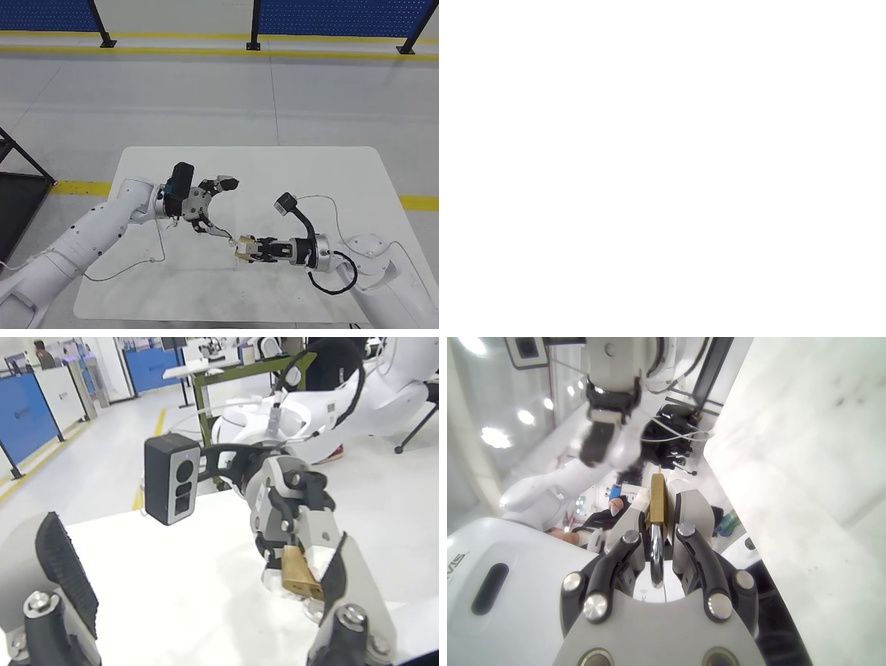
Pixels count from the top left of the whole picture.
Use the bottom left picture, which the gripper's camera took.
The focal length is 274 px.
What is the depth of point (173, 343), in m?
3.842
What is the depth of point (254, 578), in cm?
47.2
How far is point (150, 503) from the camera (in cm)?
21.9
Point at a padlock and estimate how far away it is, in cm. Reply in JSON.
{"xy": [296, 572], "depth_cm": 16.4}
